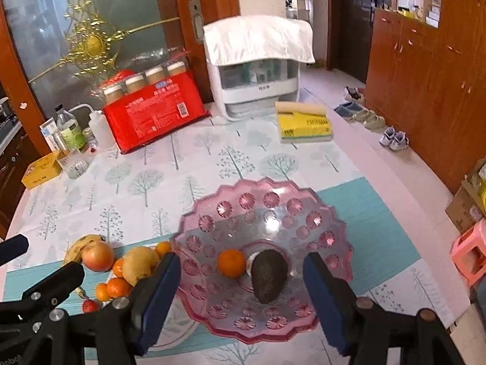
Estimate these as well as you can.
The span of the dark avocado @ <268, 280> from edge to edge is six centimetres.
